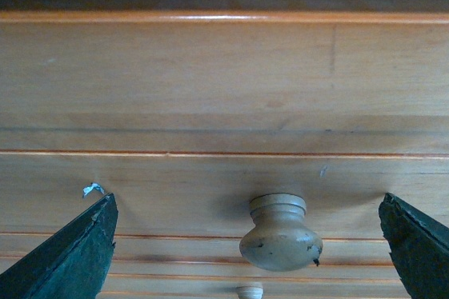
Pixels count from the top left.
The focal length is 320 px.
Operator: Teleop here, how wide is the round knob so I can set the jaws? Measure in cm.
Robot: Roughly 2.0cm
